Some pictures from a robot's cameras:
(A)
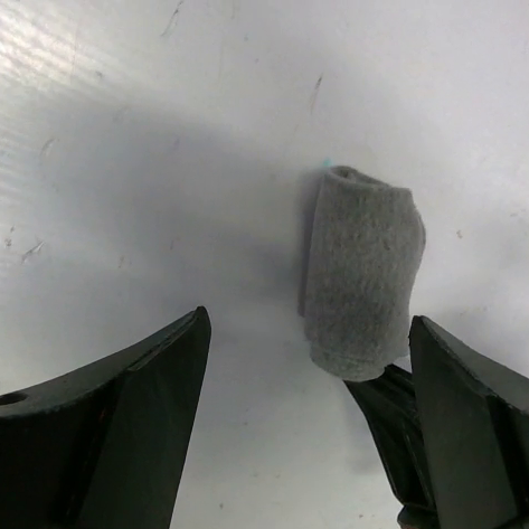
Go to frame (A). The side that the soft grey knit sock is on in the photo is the right.
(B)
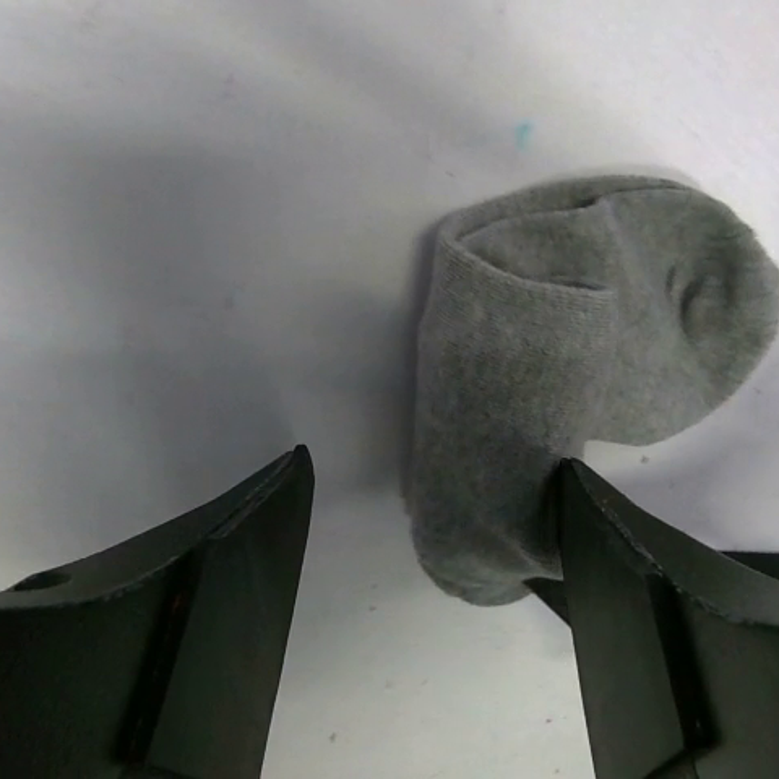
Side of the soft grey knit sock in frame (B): right.
